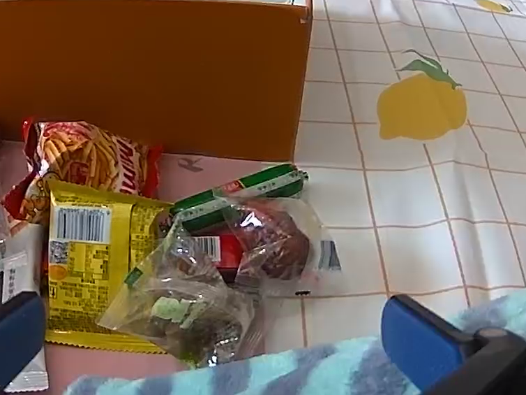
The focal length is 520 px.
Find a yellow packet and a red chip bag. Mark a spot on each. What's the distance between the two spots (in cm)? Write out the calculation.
Yellow packet: at (90, 256), depth ~ 26.5 cm
Red chip bag: at (85, 158), depth ~ 28.7 cm
Offset across the image ~ 5.2 cm
Depth offset = 28.7 - 26.5 = 2.2 cm
Total distance = sqrt(offset across the image**2 + depth offset**2) = sqrt(5.2**2 + 2.2**2) = 5.6 cm
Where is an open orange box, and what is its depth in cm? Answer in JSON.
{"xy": [98, 60], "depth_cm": 30.4}
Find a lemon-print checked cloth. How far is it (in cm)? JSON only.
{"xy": [466, 150], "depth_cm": 35.9}
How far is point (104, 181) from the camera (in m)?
0.289
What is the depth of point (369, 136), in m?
0.371
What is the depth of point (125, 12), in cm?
27.8
